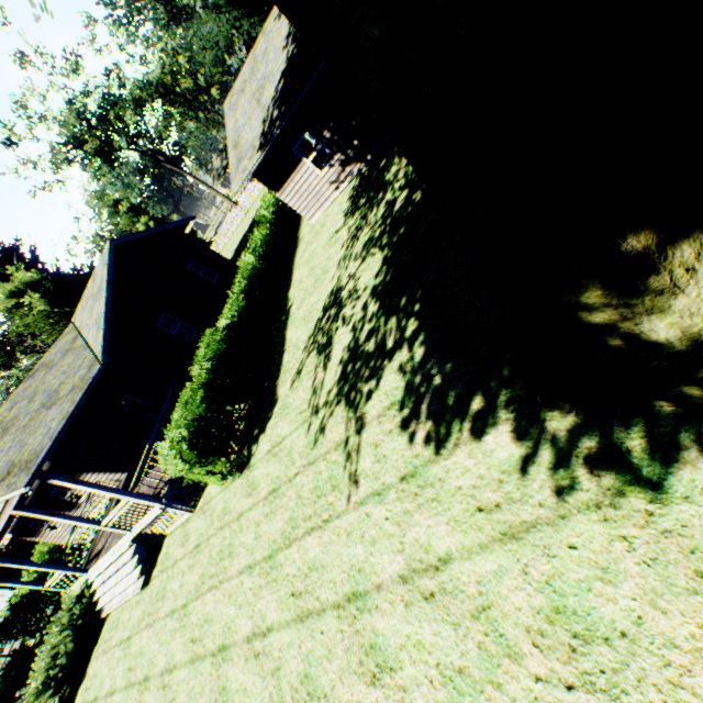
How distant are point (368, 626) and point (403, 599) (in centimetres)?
72

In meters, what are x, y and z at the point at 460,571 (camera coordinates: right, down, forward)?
(1.31, 2.64, 4.21)

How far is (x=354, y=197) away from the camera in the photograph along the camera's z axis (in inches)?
554

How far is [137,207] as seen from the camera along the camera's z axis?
49656mm

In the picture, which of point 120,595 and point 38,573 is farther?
point 38,573

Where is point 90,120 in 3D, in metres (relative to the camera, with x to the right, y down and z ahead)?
(-25.58, -22.67, 34.47)

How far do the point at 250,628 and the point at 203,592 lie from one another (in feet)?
9.10

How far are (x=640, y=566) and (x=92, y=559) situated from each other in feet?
66.1

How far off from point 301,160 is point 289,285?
17.0 ft

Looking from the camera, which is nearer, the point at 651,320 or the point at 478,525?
the point at 651,320

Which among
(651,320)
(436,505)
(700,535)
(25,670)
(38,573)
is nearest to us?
(651,320)

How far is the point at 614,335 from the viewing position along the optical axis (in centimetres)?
273

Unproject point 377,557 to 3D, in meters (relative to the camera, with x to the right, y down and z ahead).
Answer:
(0.38, 3.06, 5.23)

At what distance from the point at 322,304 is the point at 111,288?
9.08 meters

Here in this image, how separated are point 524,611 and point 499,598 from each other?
0.91 feet

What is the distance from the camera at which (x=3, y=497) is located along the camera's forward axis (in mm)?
8891

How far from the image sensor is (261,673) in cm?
594

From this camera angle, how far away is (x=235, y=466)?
393 inches

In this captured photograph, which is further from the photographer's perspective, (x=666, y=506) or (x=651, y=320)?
(x=666, y=506)

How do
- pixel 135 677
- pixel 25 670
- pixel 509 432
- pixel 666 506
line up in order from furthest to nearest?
pixel 25 670
pixel 135 677
pixel 509 432
pixel 666 506

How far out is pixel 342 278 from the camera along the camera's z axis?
11.2 metres

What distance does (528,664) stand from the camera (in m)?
3.34

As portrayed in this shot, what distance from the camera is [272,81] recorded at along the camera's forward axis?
13.7 metres
